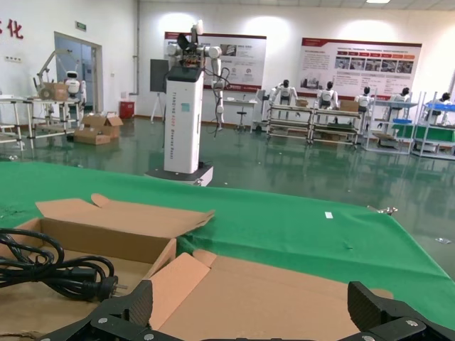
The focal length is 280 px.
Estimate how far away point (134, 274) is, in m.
0.433
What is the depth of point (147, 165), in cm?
380.9
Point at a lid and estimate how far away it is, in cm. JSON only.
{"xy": [152, 220], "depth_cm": 58.2}
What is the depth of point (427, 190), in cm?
357.2
